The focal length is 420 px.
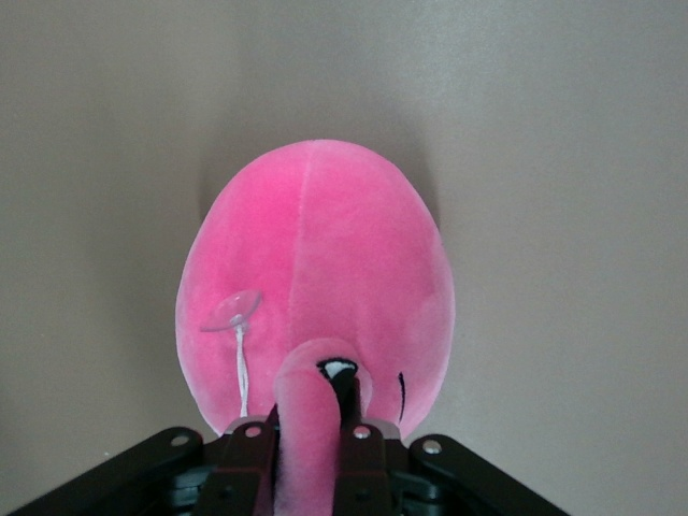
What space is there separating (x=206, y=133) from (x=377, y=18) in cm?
12.3

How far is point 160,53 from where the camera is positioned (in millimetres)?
249

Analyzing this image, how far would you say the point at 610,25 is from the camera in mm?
217

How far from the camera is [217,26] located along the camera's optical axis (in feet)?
0.789

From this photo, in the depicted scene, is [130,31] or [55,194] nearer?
[130,31]

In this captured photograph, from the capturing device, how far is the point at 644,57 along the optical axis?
22.0cm

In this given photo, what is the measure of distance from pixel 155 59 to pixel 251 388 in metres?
0.210

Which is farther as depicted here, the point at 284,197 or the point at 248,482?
the point at 284,197

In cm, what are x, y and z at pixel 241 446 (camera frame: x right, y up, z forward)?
(-2.9, -5.0, 11.3)

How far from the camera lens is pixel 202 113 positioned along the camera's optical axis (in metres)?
0.259

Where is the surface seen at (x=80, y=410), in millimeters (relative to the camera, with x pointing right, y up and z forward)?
(-231, -128, 357)

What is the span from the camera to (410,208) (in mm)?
182

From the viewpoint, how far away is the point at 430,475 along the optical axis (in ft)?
0.340

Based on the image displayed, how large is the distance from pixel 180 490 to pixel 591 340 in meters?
0.269

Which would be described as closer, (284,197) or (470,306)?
(284,197)

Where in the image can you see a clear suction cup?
(231, 312)

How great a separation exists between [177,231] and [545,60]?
0.251 m

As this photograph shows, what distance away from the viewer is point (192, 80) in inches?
9.94

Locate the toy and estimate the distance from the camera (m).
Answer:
[323, 270], 0.161 m
